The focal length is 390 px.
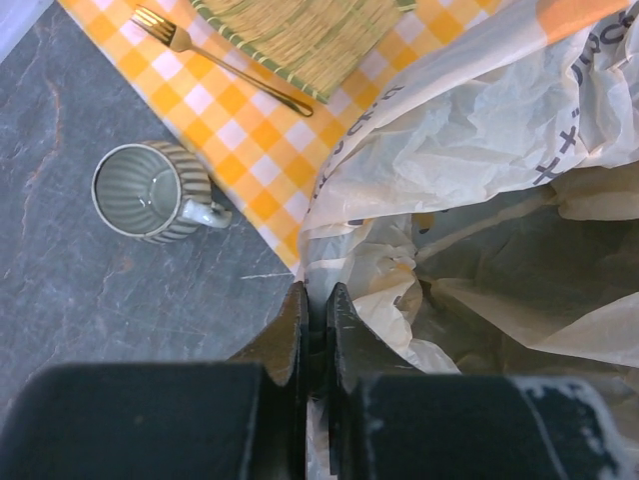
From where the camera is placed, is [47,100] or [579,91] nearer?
[579,91]

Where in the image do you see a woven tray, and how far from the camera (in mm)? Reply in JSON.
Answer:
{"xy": [299, 35], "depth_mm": 386}

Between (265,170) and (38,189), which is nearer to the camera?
(265,170)

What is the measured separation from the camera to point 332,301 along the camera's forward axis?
0.388ft

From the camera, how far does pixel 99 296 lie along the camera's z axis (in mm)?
444

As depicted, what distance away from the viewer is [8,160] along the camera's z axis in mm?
447

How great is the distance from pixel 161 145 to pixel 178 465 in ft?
1.228

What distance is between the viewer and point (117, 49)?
41.8 centimetres

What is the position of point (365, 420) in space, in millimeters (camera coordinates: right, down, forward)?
(3, 15, 32)

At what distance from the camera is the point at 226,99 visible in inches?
16.15

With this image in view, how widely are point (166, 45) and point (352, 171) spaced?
389 millimetres

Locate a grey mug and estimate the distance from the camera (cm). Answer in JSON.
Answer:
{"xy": [150, 191], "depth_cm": 42.0}

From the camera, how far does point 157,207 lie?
0.419 m

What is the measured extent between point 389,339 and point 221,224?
0.245m

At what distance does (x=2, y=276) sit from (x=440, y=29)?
0.560 metres

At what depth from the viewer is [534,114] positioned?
4.64 inches

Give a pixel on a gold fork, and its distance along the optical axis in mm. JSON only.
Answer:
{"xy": [180, 40], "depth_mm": 411}

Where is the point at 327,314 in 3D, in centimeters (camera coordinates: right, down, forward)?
(0.1, 2.0, 10.7)

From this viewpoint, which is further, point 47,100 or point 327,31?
point 47,100

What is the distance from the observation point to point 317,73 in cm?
37.5
